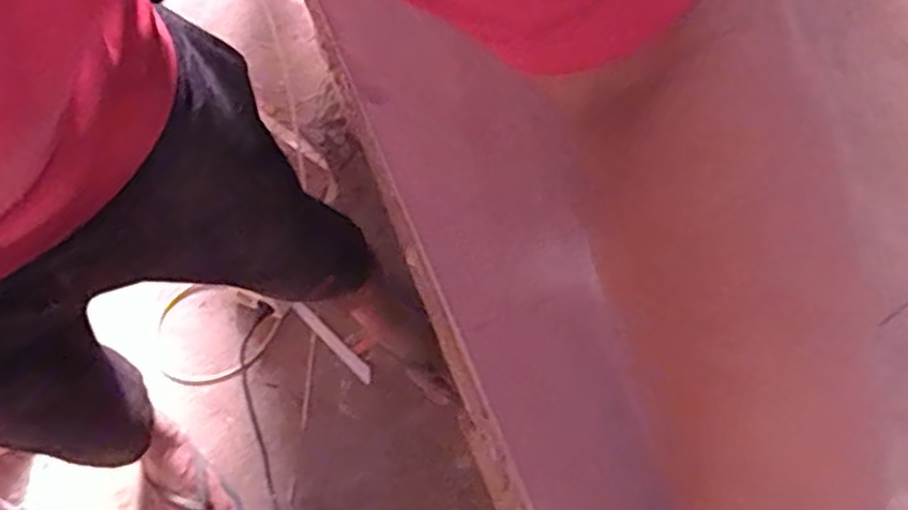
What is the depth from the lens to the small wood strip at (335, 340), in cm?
128.3
